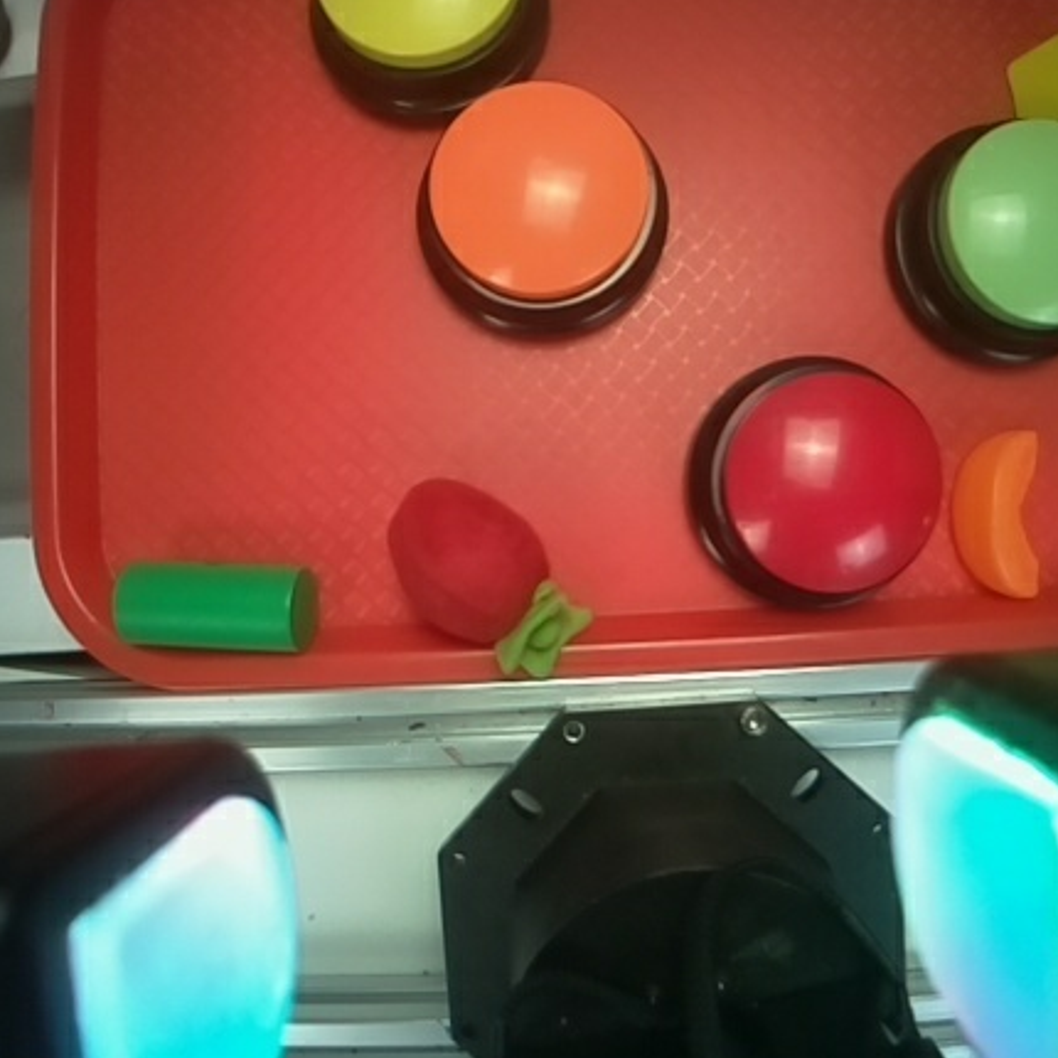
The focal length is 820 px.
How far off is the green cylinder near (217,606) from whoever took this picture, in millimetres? 267 millimetres
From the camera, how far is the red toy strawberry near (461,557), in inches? 10.5 inches
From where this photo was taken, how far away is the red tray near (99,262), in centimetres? 29.3 centimetres
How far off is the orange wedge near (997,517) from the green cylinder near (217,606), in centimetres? 26.9 centimetres
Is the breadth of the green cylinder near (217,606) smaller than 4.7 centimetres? Yes
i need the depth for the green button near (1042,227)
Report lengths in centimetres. 26.0 centimetres
